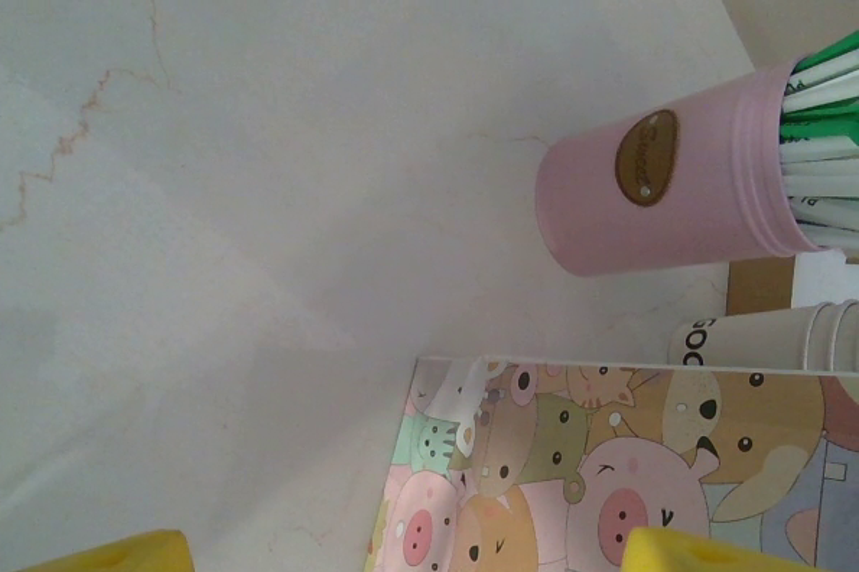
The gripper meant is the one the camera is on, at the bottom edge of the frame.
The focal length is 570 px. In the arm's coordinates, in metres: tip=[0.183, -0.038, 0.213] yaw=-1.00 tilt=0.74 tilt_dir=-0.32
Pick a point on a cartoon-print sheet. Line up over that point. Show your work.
Cartoon-print sheet: at (530, 465)
Spot straight below the gripper: (150, 421)
Error right in the image ≈ 0.132 m
Error up in the image ≈ -0.020 m
Image right, in the arm's axes = (cos(yaw), sin(yaw)) = (cos(-1.00), sin(-1.00)) = (0.540, -0.841)
Image up, in the arm's axes = (-sin(yaw), cos(yaw)) = (0.841, 0.540)
Move = error right × image right + error up × image up = 0.132 × (0.540, -0.841) + (-0.020) × (0.841, 0.540) = (0.054, -0.122) m
New position = tip + move = (0.183, -0.038) + (0.054, -0.122) = (0.237, -0.160) m
Distance to move = √(0.054² + (-0.122)²) = 0.133 m
Lined up already (within 0.02 m)? 0.133 ≥ 0.02, so no
